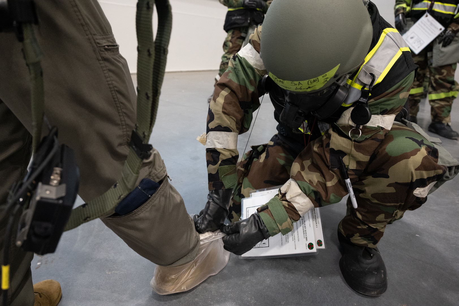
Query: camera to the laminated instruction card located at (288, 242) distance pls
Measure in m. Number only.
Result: 0.923
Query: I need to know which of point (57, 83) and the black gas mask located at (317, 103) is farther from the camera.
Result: black gas mask located at (317, 103)
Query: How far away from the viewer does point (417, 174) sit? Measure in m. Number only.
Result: 0.825
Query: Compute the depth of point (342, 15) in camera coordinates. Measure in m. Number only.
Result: 0.697
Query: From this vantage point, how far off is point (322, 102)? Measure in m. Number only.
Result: 0.824
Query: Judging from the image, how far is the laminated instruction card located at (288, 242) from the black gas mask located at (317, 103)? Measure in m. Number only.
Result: 0.355
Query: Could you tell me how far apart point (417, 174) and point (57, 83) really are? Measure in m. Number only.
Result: 0.751
